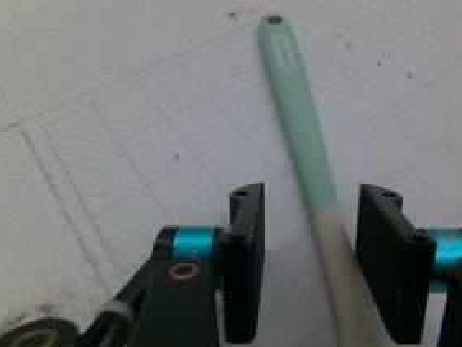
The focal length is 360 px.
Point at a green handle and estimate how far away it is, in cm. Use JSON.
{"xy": [281, 53], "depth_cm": 15.6}
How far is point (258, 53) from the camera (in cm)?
16.0
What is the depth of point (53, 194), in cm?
11.9
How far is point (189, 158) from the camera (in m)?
0.13
